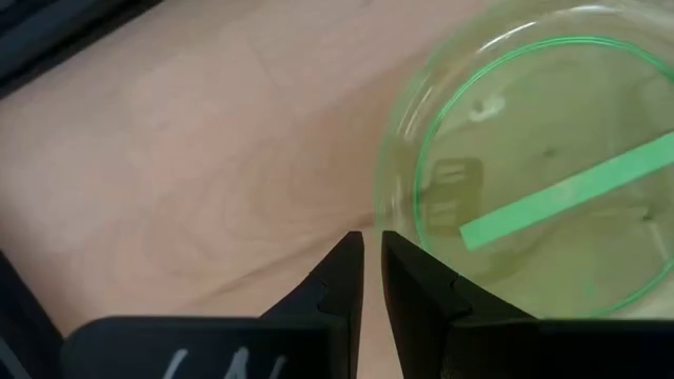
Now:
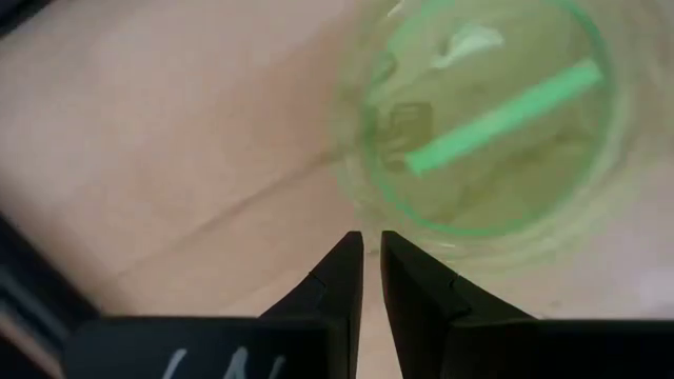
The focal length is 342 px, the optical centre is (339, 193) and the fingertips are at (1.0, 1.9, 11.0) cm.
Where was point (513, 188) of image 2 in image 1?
[579, 261]
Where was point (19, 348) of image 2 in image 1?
out of view
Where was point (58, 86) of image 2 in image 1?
[68, 131]
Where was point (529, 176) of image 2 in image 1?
[600, 253]
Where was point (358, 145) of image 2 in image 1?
[406, 208]
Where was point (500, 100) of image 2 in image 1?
[568, 166]
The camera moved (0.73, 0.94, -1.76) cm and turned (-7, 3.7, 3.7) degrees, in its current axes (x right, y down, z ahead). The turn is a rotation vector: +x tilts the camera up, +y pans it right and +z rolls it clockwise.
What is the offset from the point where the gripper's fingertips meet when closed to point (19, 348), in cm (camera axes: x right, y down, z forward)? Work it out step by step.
In image 1: out of view, so can't triangulate
Estimated depth: about 16.1 cm
Right of the camera: about -15.2 cm
Down from the camera: about 7.4 cm
From the fingertips = (right, down, depth) - fingertips = (-15.2, 7.4, 16.1) - (1.0, 1.9, 11.0) = (-16.2, 5.5, 5.1) cm
Would the fingertips close on that exact spot? no
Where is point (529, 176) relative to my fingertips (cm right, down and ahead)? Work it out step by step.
In image 1: (600, 253)
Lens distortion: small
Corrected for the turn = (600, 253) rotated by (7, -3.7, -3.7) degrees = (566, 194)
Shift in x = 566 - 529 = 37 px
Pixels from centre = 566 - 339 = 227 px
Depth = (focal length * move right - pixels from centre * move ahead) / shift = (342 * 0.73 - 227 * (-1.76)) / 37 = (249.66 - (-399.52)) / 37 = 649.18 / 37 = 17.5 cm
Right of the camera = (x - centre x) * depth / focal length = (529 - 339) * 17.5 / 342 = 9.7 cm
Down from the camera = (y - centre y) * depth / focal length = (176 - 193) * 17.5 / 342 = -0.9 cm
From the fingertips = (right, down, depth) - fingertips = (9.7, -0.9, 17.5) - (1.0, 1.9, 11.0) = (8.7, -2.8, 6.5) cm
Would the fingertips close on that exact spot? no
